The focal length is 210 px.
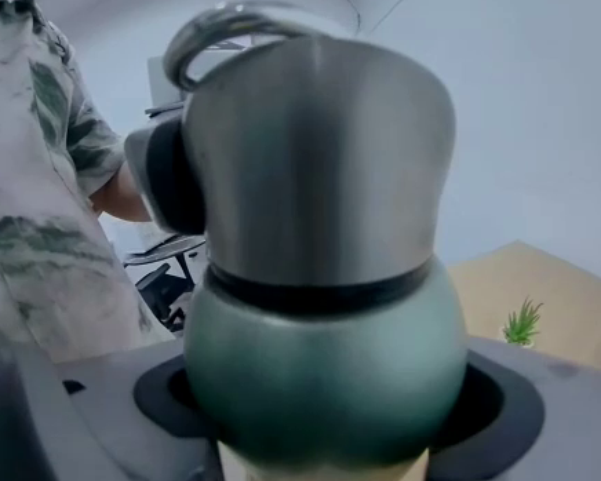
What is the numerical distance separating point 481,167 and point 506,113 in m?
0.27

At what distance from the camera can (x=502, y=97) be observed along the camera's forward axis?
486 millimetres

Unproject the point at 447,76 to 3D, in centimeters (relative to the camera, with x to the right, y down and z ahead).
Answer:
(70.4, -82.4, 70.9)

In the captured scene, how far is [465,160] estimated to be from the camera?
0.79 meters

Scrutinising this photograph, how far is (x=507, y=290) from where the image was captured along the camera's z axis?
14.96 inches

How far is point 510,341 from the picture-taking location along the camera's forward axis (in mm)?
232

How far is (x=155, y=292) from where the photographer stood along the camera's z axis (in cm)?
127.5

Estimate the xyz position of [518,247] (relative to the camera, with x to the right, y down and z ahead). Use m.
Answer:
(0.801, 0.033, 0.527)

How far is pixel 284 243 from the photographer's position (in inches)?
2.55

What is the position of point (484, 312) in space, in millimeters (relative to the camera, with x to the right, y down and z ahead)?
(412, 170, 353)

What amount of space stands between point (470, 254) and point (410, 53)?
1249 mm

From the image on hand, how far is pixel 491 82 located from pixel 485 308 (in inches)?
35.29

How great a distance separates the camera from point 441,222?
3.468 ft

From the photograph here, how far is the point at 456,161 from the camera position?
0.84 metres

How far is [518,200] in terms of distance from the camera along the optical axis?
1.812 feet
